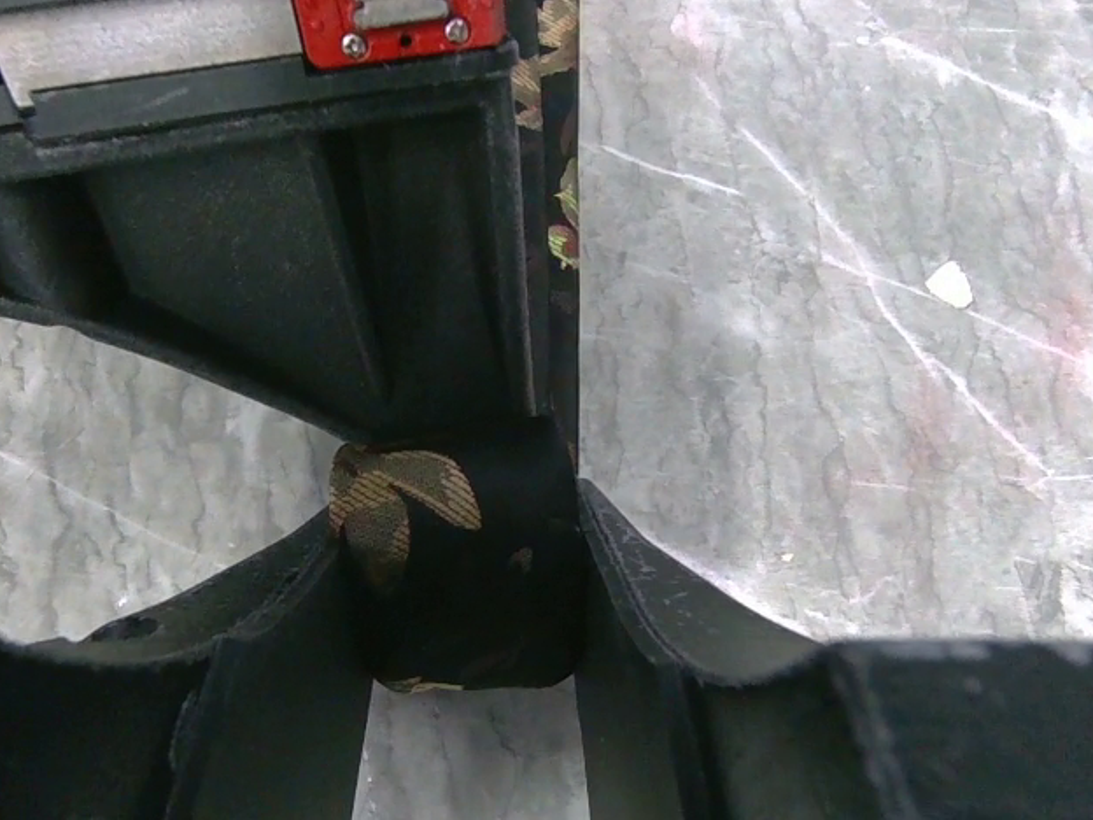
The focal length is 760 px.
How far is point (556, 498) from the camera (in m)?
0.11
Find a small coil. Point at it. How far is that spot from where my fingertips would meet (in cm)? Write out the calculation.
Where the fingertips would meet: pixel (476, 493), depth ≈ 14.9 cm
Small coil: pixel (458, 558), depth ≈ 10.8 cm
Forward = object depth - fingertip depth = 10.8 - 14.9 = -4.1 cm
Right of the fingertips ≈ -0.1 cm
Down from the fingertips ≈ 0.4 cm
Straight-line distance = √(forward² + right² + down²) = √((-4.1)² + (-0.1)² + 0.4²) = 4.1 cm
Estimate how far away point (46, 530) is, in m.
0.15
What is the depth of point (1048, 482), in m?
0.16
